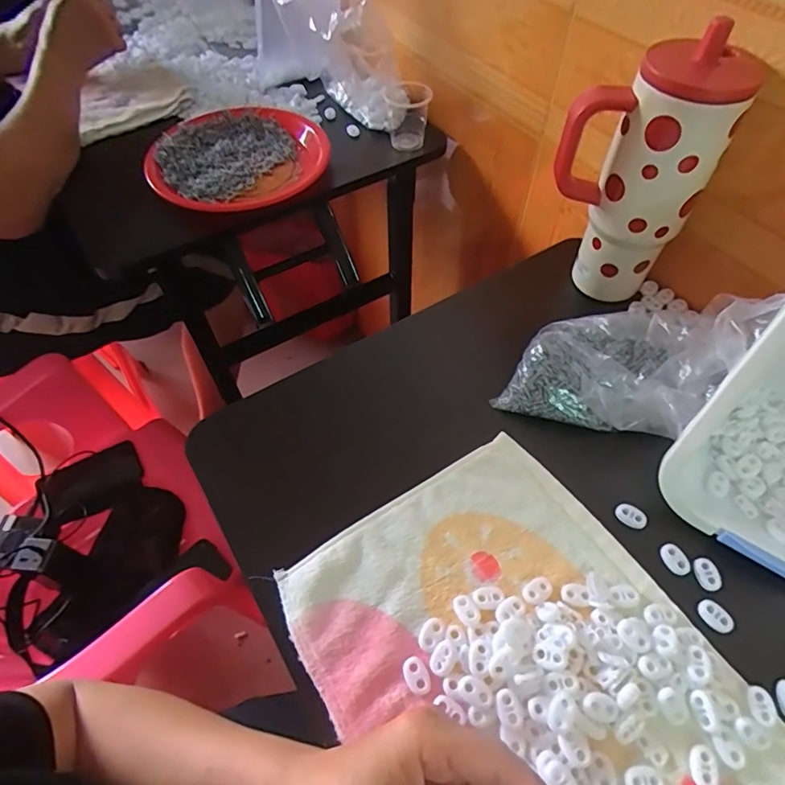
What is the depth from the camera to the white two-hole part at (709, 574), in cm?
36.6
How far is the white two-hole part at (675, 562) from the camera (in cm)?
37.3
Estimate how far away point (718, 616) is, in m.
0.348
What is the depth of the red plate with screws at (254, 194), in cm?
67.5
